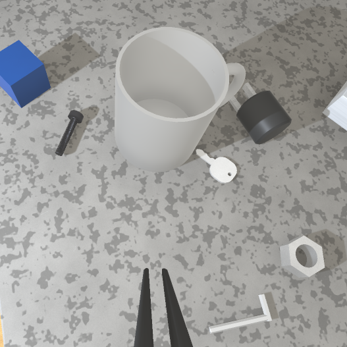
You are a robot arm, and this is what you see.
How far ahead, along the approach direction, is the plug at pixel x=261, y=114 from the gripper fingers, in cm? Tell me briefly. Answer: 17.0cm.
The distance from the gripper fingertips to the cube at pixel x=19, y=73 is what, in cm? Tell me briefly. Answer: approx 23.8cm
The hex key at pixel x=245, y=321: lateral and vertical shift needed to align the TCP, in cm? Answer in a sentence. Answer: Move 8.5cm right and 10.6cm down to align with the hex key at pixel x=245, y=321.
Which direction, left or right, aligns the end effector with the key at pixel x=219, y=167? Tell me briefly. Answer: Right, that's it.
